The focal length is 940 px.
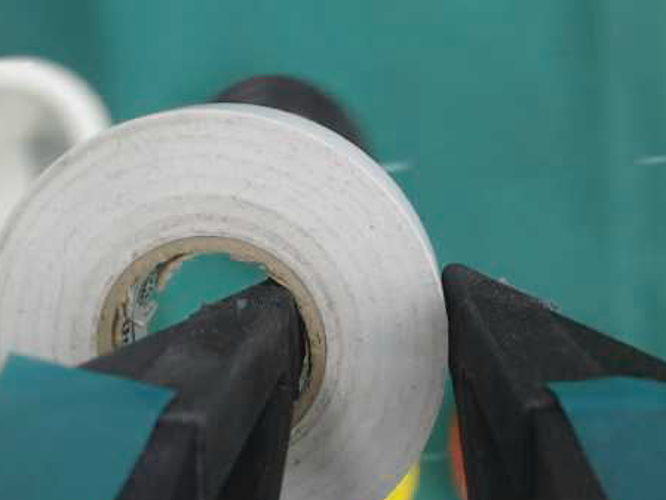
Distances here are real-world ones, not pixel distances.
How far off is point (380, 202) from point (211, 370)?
0.171ft

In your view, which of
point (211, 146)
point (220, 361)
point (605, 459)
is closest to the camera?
point (605, 459)

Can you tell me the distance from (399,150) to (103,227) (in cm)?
23.3

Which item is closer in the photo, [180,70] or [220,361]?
[220,361]

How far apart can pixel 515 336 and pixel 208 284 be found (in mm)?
272

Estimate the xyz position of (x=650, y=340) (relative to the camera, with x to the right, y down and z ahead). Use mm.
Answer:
(126, 36, 371)

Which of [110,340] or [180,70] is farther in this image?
[180,70]

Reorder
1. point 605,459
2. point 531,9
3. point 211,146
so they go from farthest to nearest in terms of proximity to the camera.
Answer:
point 531,9, point 211,146, point 605,459

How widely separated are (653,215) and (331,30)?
144 mm

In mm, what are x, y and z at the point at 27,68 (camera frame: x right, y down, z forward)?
(-110, -65, 341)

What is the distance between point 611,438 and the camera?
78mm

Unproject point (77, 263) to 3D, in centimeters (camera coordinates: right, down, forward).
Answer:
(-3.9, 0.2, 14.4)

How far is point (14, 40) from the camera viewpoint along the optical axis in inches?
14.45

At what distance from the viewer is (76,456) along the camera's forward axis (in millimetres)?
75

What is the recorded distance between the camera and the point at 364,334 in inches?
5.73

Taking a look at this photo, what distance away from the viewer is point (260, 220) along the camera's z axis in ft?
0.463

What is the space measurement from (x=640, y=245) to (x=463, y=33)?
108 millimetres

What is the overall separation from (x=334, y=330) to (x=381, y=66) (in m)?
0.232

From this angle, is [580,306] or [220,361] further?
[580,306]

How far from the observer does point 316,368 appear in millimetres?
147

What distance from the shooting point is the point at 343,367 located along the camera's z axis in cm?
14.7

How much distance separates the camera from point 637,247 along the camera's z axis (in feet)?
1.203

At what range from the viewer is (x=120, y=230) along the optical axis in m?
0.143
